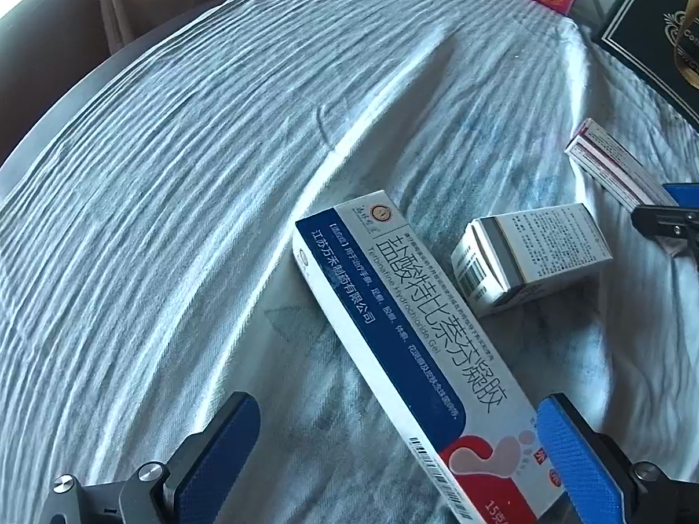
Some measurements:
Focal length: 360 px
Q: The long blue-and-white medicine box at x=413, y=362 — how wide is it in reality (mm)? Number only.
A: 43
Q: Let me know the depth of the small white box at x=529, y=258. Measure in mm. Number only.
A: 120
